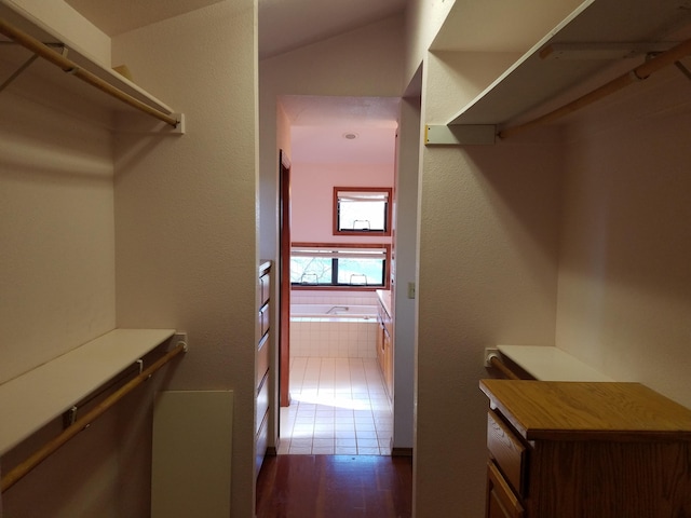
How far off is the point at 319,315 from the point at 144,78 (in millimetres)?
3674

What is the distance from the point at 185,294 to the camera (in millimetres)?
1844

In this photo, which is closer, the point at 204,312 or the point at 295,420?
the point at 204,312

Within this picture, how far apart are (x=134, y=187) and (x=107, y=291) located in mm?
458

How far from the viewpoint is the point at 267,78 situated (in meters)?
2.60

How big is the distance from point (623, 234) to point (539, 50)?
729 mm

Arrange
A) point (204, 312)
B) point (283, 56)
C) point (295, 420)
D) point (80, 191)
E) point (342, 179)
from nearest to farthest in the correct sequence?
point (80, 191)
point (204, 312)
point (283, 56)
point (295, 420)
point (342, 179)

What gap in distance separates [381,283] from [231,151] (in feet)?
14.2

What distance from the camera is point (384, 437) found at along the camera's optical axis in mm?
2967

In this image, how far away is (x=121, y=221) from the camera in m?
1.81

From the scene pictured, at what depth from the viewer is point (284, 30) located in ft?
7.54

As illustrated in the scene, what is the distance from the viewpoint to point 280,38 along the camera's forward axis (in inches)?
93.0

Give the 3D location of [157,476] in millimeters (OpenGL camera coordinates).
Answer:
(-814, -940, -1813)

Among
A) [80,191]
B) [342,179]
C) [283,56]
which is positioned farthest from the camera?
[342,179]

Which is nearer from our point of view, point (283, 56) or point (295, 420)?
point (283, 56)

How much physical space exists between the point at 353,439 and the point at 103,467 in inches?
65.3

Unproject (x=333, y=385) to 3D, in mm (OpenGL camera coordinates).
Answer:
(-118, -1210, -4000)

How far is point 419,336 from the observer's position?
1888 millimetres

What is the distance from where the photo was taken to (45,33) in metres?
1.06

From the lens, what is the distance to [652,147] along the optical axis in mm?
1274

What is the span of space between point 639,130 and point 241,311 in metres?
1.62

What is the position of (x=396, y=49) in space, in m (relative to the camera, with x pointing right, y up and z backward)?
(0.31, 1.27, -2.54)

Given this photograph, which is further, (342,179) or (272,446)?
(342,179)
